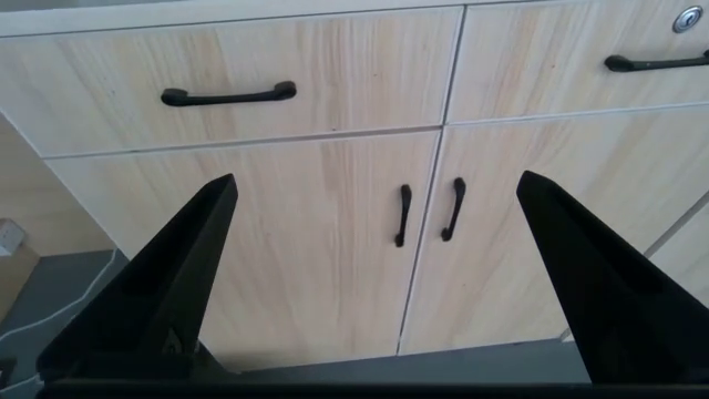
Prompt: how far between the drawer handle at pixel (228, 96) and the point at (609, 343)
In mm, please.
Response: About 353 mm

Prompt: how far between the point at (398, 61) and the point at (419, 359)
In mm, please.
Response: About 924 mm

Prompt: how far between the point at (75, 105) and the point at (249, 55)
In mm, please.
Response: About 183 mm

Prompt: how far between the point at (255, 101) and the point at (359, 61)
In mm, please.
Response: About 110 mm

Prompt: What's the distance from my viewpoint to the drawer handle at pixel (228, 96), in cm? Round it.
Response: About 35 cm

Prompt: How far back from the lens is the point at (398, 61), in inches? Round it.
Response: About 14 in

